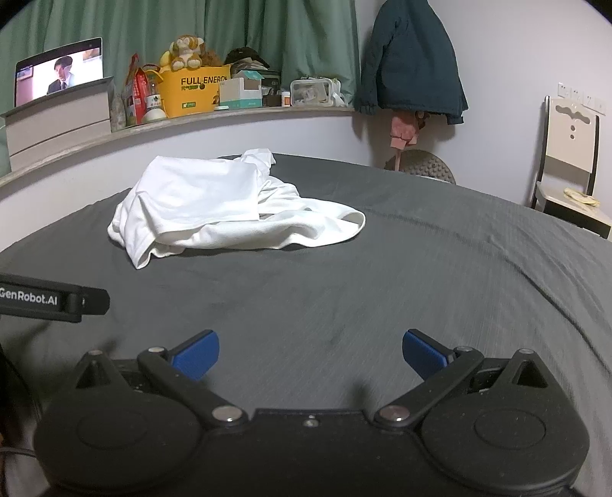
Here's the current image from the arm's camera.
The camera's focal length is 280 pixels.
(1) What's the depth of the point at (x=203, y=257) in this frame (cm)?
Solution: About 29.7 cm.
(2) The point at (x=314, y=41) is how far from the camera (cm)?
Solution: About 112.5 cm.
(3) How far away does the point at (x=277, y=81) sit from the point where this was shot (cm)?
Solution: About 133.5 cm.
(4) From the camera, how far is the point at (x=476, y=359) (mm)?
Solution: About 75 mm.
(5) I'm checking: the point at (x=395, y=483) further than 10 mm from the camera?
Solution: Yes.
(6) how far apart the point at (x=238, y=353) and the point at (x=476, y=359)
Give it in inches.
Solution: About 6.2 in.
